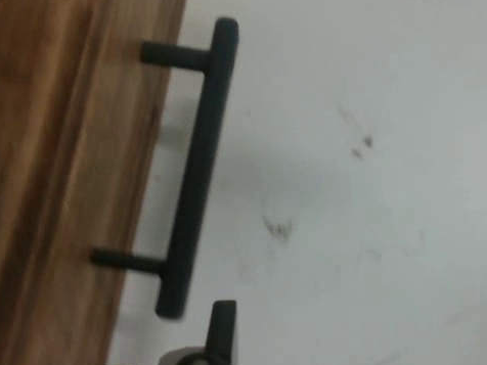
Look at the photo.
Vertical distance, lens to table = 39.9 cm
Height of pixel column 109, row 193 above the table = 6.8 cm
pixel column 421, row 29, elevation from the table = 0.0 cm
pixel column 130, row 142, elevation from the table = 5.2 cm
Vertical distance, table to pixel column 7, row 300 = 13.5 cm
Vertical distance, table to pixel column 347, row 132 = 0.0 cm
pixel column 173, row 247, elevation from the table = 7.4 cm
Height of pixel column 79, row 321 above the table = 6.5 cm
